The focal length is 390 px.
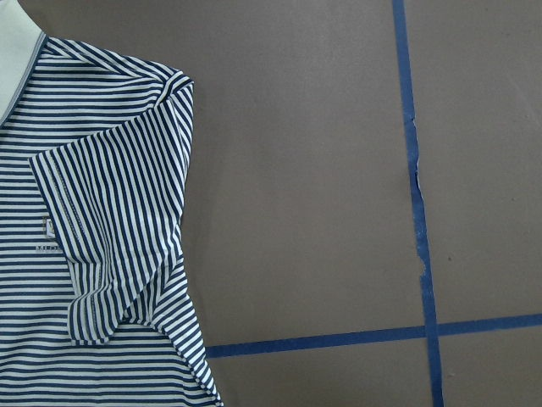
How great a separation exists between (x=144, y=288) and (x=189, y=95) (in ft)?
0.530

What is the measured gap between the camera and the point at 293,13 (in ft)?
1.100

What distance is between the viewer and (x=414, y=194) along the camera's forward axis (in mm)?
328

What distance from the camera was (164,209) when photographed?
1.028 ft

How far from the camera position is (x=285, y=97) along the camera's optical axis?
0.332 m

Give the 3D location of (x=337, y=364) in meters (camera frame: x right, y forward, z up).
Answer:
(0.053, 0.320, -0.132)

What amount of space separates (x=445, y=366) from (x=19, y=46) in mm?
441

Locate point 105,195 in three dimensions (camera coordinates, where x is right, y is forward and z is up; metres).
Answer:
(-0.134, 0.315, 0.005)

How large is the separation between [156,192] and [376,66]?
213mm

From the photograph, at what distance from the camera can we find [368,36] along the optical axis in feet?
1.100

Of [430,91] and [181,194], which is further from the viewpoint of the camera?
[430,91]

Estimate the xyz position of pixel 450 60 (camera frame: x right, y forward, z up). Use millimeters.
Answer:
(153, 335, 121)

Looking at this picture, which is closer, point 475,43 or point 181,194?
point 181,194

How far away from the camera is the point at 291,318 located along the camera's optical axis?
0.322m

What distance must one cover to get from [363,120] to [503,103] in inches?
4.77

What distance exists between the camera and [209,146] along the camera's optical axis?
0.331 meters

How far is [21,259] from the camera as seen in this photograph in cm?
31.8

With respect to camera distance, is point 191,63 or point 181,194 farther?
point 191,63

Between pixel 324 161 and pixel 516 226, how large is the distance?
0.170 meters

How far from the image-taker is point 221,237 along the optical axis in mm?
326

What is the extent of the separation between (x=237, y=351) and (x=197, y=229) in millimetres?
105
